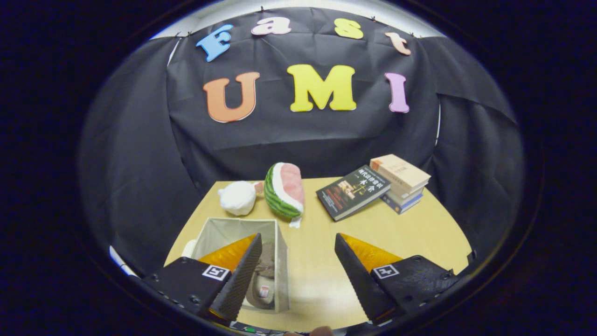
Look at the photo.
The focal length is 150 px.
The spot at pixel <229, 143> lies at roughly 30 in from the camera.
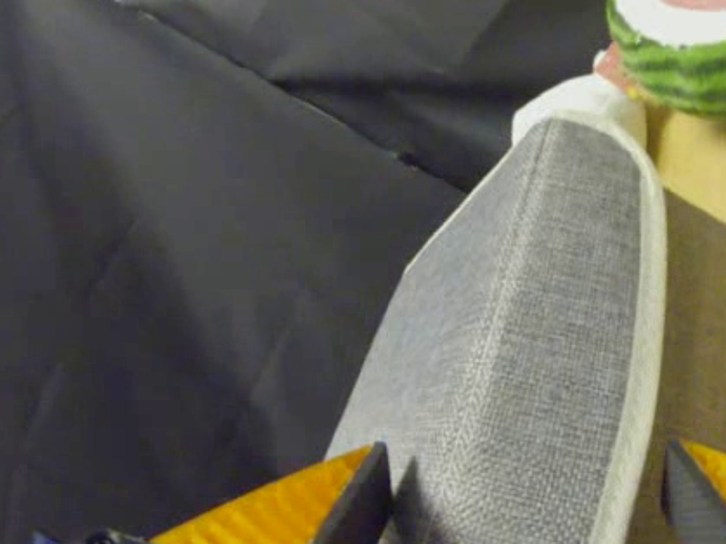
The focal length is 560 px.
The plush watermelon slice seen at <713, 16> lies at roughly 10 in from the camera.
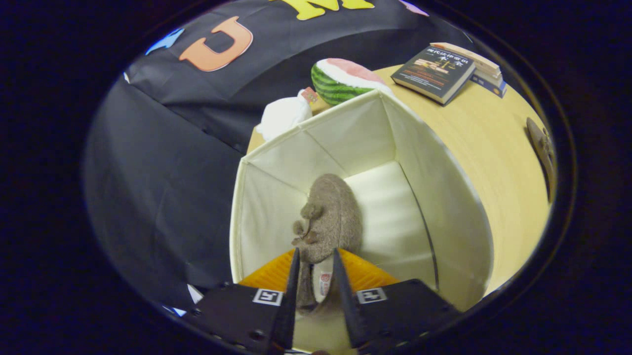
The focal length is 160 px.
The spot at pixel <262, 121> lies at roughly 15 in from the camera.
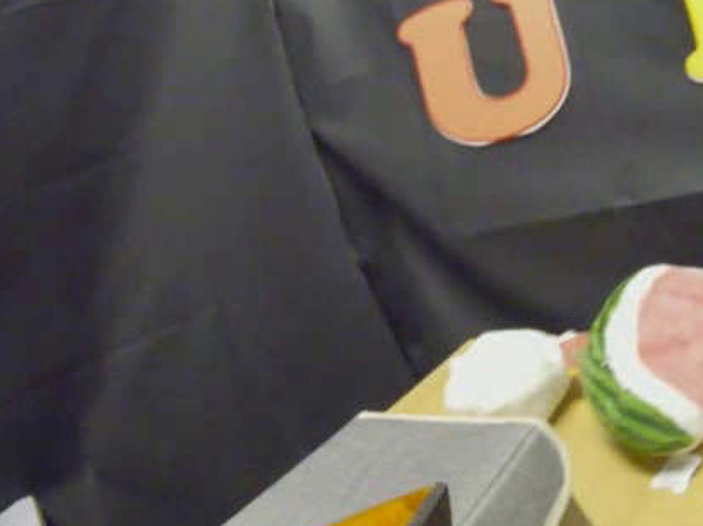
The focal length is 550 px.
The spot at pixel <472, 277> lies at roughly 41 in from the camera.
